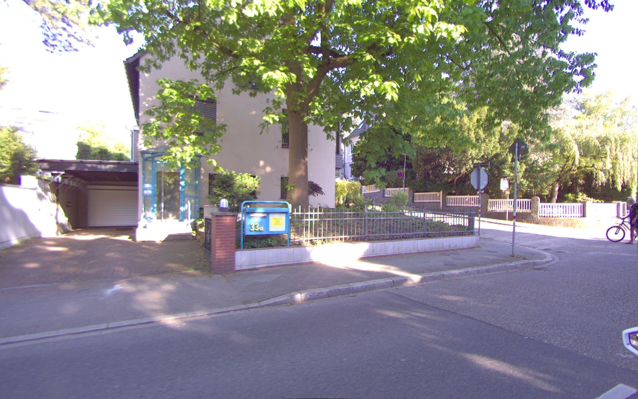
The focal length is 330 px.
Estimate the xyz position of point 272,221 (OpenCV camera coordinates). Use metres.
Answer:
(-1.10, 0.44, 7.37)

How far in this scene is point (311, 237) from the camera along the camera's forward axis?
8019 mm

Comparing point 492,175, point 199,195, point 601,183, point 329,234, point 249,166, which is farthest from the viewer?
point 601,183

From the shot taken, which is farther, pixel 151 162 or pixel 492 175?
pixel 492 175

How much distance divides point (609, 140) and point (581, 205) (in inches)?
162

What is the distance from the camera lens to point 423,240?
32.0ft

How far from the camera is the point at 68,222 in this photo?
56.0 ft

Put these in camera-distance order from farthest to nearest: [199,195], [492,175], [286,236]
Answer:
[492,175] → [199,195] → [286,236]

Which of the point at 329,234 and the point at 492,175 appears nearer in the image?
the point at 329,234

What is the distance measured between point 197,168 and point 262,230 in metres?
6.82

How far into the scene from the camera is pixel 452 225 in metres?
12.6

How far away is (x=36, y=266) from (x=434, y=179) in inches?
987

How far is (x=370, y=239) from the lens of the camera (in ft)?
28.6

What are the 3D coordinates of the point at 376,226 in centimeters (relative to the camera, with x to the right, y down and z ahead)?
(170, 74, 1012)

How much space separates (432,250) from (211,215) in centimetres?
628

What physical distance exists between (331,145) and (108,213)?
45.5ft

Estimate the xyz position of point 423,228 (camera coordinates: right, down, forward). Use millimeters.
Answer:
(3128, 781, 10032)

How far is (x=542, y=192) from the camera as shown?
2749cm

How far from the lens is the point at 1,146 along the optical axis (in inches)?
830

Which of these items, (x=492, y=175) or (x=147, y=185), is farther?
(x=492, y=175)

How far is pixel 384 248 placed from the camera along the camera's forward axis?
900cm

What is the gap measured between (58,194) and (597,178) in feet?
115

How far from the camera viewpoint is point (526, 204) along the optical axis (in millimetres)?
21733
